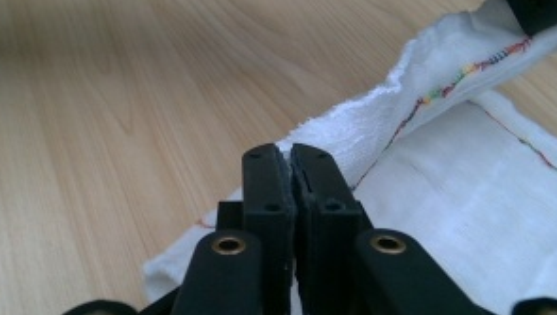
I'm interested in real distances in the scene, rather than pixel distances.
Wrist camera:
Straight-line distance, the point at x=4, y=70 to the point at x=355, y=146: 21 centimeters.
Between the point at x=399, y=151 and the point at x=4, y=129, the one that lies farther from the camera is the point at x=399, y=151.
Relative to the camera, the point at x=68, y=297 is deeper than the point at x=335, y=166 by 7 centimeters.
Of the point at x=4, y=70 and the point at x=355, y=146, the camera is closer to the point at x=355, y=146.
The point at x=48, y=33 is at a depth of 25 centimeters.
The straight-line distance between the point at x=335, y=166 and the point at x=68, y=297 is 13 centimeters.
